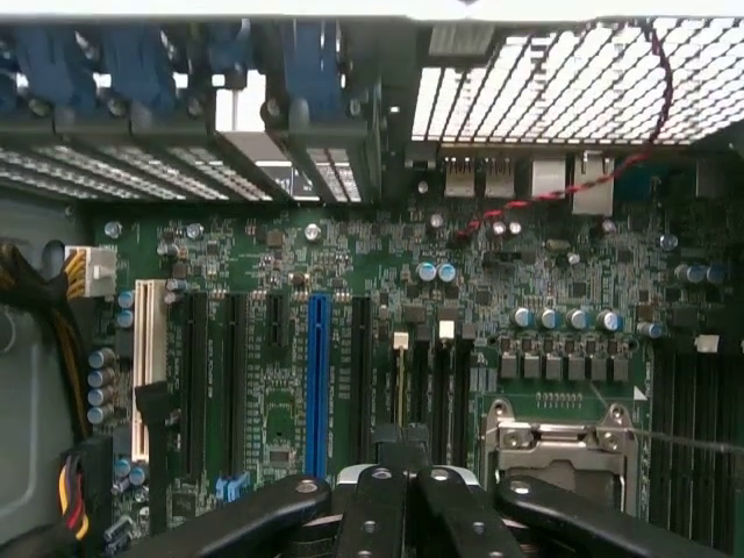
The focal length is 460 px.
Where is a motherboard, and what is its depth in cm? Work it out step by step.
Position in the image: (306, 328)
Edges: (91, 362), (720, 345)
Size in pixels = √((720 - 91)² + (362 - 345)²) = 629 px
Real size ≈ 28.9 cm
Distance from the camera = focal length × real size / size in pixels = 460 × 28.9 / 629 = 21.1 cm
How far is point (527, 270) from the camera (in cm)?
22.0
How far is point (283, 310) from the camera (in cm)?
21.6
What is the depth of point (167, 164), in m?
0.150
